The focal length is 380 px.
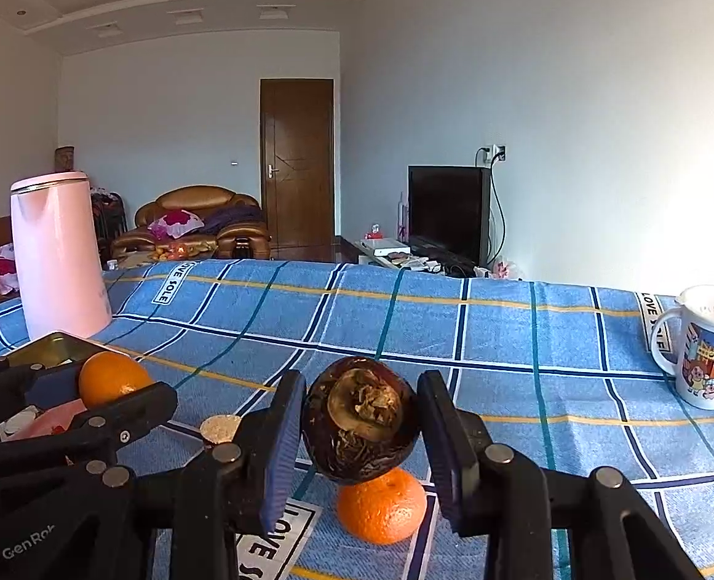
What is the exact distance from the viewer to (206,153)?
3851 millimetres

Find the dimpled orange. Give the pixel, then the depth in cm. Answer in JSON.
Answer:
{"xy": [382, 505], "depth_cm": 16.2}

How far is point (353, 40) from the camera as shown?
342.2 cm

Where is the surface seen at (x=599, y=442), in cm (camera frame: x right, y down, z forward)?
(17.9, 11.4, 22.1)

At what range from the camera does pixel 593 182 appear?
1107mm

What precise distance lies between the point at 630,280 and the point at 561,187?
46.0 cm

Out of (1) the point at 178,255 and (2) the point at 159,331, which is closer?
(2) the point at 159,331

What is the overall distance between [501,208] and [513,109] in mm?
468

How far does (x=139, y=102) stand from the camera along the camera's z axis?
3.414 metres

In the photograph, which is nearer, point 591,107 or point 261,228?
point 591,107

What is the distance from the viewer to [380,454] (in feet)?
0.324

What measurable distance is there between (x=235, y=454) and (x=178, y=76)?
467.4cm

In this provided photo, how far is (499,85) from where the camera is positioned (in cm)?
149.5

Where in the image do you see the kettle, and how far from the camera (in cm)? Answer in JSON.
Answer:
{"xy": [56, 253], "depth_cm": 35.6}

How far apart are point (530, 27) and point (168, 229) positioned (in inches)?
127.03

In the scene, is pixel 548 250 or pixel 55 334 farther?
pixel 548 250

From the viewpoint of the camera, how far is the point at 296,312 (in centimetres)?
42.4

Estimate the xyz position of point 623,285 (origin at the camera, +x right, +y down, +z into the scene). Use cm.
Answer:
(89.8, -1.0, 104.3)

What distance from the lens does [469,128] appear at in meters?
1.802
